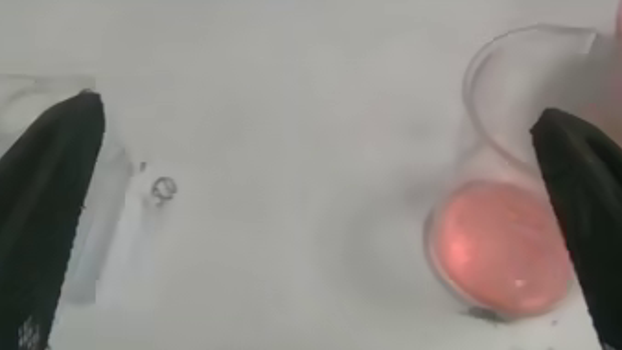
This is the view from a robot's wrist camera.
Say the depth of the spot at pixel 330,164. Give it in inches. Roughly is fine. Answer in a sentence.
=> Along the camera's viewing axis, the spot at pixel 330,164 is 13 inches out.
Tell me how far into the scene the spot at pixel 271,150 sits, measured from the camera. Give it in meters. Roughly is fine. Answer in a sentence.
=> The spot at pixel 271,150 sits 0.34 meters from the camera.
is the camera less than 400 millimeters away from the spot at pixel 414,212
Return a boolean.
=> True
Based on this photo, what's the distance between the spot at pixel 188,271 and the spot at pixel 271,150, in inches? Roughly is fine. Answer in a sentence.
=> As the crow flies, the spot at pixel 188,271 to the spot at pixel 271,150 is 3 inches.
